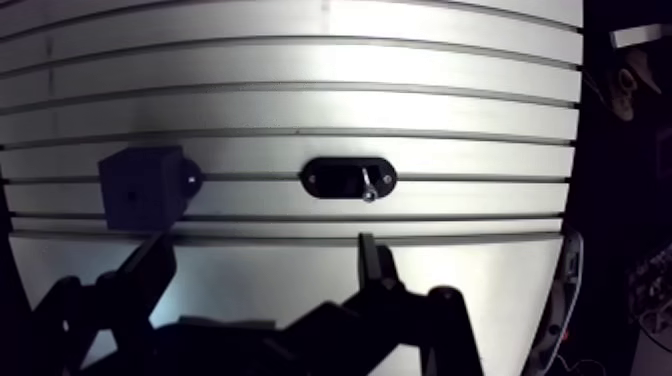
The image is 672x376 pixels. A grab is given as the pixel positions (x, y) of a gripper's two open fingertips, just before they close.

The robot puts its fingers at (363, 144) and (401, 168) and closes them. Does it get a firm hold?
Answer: No

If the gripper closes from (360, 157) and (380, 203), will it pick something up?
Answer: Yes

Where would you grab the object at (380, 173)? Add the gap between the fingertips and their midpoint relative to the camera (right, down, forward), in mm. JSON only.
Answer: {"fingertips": [[359, 218], [368, 153]], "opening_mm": 73, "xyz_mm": [34, -13, 409]}

